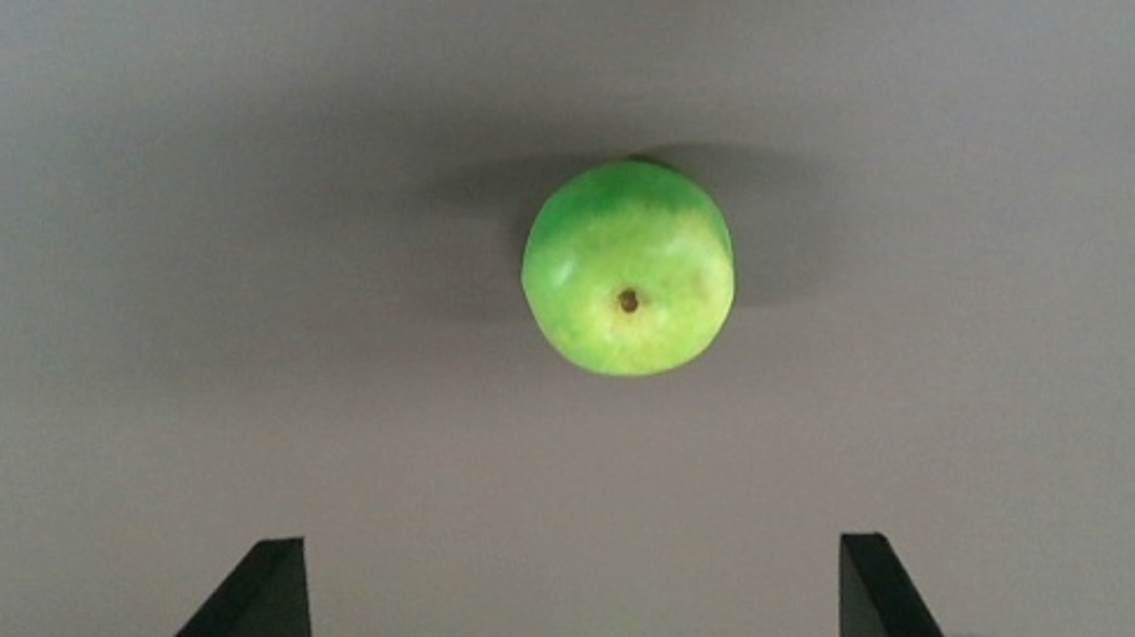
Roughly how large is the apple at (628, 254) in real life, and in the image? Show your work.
True span: about 8.2 cm
Endpoints: (628, 159), (628, 374)
Span in pixels = 374 - 159 = 215 px
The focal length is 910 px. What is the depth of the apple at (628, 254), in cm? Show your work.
Depth = focal length * true span / span in pixels = 910 * 8.2 / 215 = 34.7 cm
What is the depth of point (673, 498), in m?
0.459
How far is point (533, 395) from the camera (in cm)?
43.4
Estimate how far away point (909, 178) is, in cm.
36.8
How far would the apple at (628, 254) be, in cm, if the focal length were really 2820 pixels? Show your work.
Depth = focal length * true span / span in pixels = 2820 * 8.2 / 215 = 107.6 cm
